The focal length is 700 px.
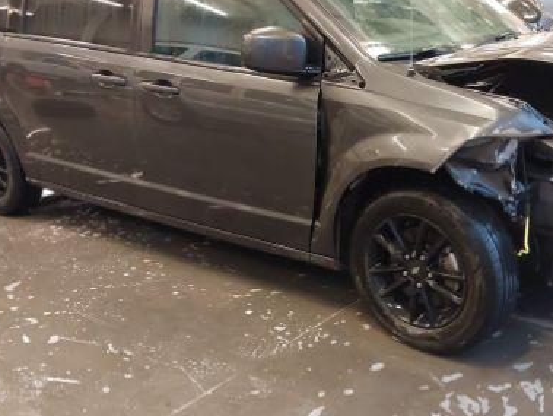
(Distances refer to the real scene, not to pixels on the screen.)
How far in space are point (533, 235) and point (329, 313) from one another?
0.97m

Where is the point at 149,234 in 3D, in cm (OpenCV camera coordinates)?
(-75, 15, 423)

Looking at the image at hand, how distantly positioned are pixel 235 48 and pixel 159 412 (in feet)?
5.09

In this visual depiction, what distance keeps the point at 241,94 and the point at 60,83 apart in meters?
1.25

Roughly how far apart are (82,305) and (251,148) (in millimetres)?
1142

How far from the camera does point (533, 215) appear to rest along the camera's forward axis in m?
2.74

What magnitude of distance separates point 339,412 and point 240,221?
1066 mm

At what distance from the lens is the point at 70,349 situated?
3.04 m

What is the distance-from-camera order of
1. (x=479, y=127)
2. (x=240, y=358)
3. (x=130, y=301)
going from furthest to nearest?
(x=130, y=301) > (x=240, y=358) > (x=479, y=127)

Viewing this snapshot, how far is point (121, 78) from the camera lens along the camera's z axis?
3468 millimetres

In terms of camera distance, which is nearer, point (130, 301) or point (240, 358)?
point (240, 358)

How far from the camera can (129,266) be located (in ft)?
12.5

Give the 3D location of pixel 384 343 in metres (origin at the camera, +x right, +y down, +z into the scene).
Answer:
(0.45, 0.57, 2.95)

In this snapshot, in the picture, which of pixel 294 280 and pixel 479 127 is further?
pixel 294 280

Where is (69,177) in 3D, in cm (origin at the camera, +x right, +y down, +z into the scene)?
(-116, -17, 401)

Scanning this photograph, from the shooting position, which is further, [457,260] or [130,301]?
[130,301]

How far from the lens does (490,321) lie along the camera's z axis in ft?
8.82

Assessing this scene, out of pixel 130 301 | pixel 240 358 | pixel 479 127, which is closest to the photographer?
pixel 479 127

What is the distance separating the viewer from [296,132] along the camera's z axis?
2.92 meters

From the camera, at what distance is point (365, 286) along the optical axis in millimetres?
2976

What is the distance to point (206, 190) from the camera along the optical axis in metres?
3.35

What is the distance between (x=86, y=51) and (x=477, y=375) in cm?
246

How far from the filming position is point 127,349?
9.90 ft
